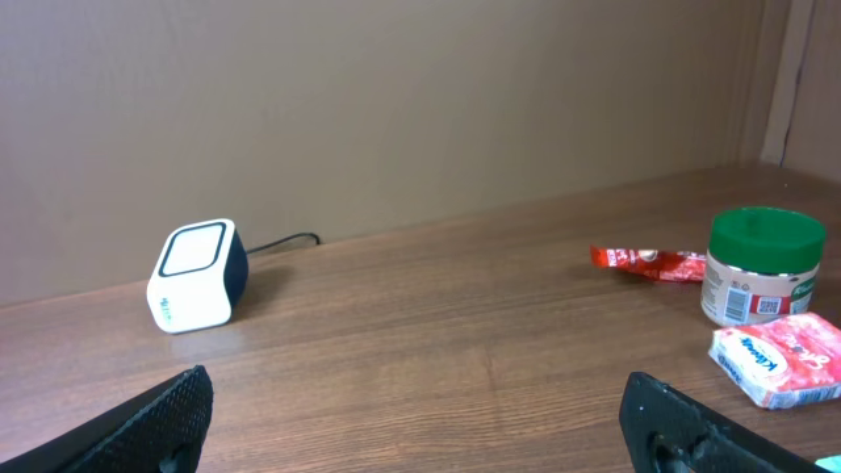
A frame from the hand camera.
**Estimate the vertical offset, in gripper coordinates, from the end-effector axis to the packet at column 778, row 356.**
It's 12.1 cm down.

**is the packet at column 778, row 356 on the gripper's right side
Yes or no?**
yes

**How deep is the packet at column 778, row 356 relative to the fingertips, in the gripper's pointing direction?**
15.4 cm or so.

